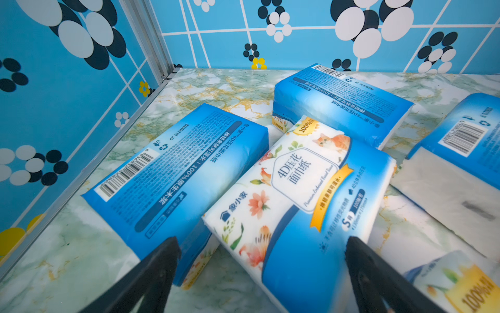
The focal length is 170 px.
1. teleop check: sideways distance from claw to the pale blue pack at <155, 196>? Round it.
left 7 cm
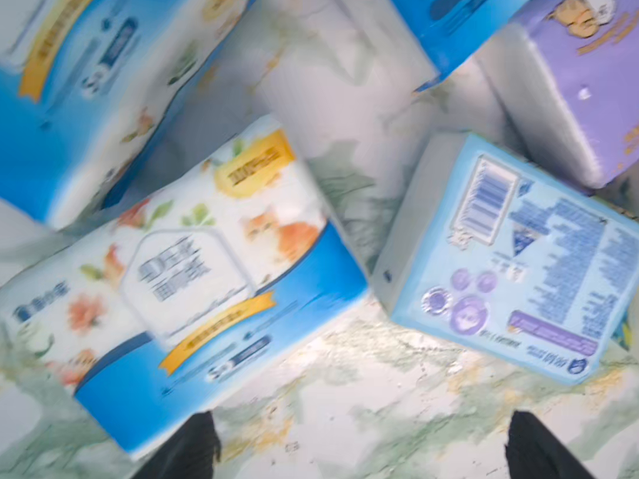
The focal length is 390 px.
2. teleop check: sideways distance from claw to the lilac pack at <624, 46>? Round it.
right 13 cm
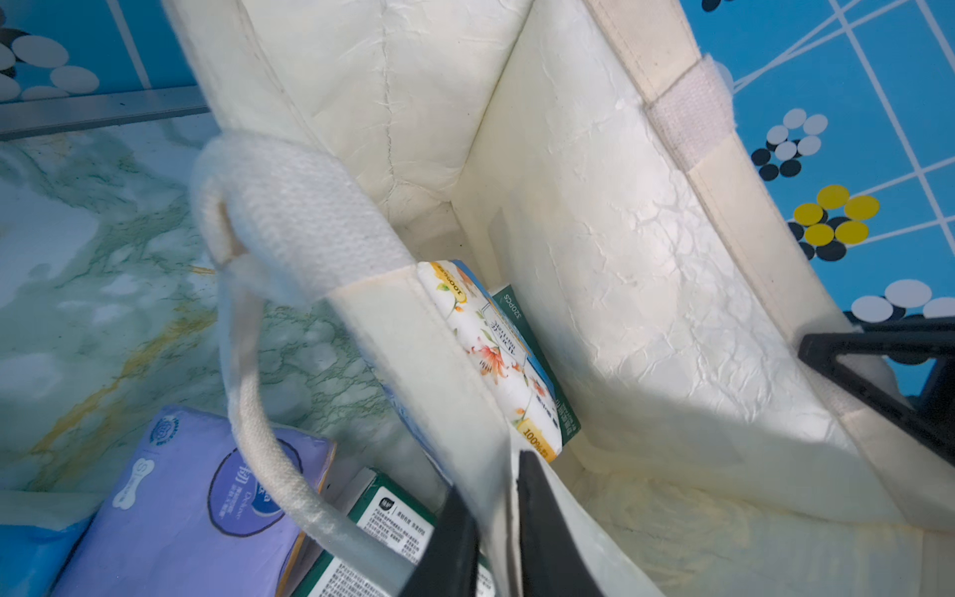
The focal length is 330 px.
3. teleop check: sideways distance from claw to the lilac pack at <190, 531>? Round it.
left 16 cm
